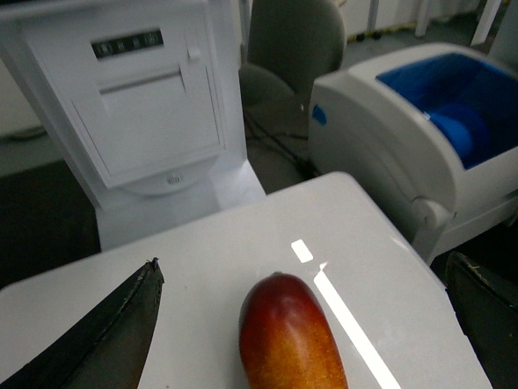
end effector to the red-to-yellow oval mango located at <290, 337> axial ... 57 millimetres
